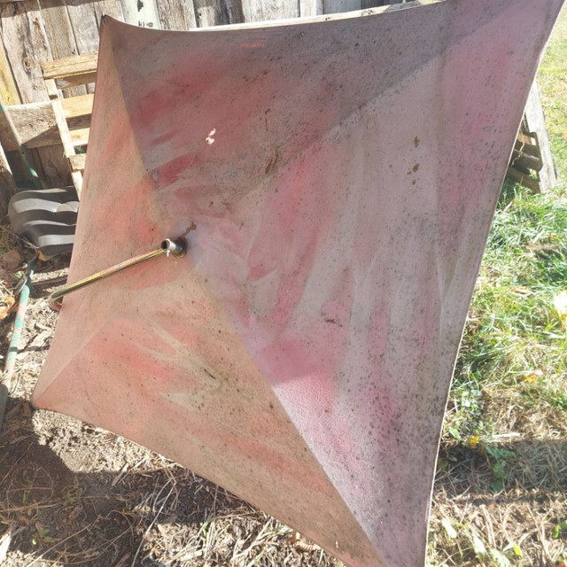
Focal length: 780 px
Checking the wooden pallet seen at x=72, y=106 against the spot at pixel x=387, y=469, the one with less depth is the spot at pixel x=387, y=469.
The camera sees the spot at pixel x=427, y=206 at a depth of 2.24 meters.
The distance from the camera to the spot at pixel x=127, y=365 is 2.59 meters.
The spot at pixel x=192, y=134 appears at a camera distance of 2.52 meters.
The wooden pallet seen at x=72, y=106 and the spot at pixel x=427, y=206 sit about 2.45 meters from each other.
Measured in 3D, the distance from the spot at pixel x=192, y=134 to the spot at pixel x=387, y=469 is 1.21 meters.
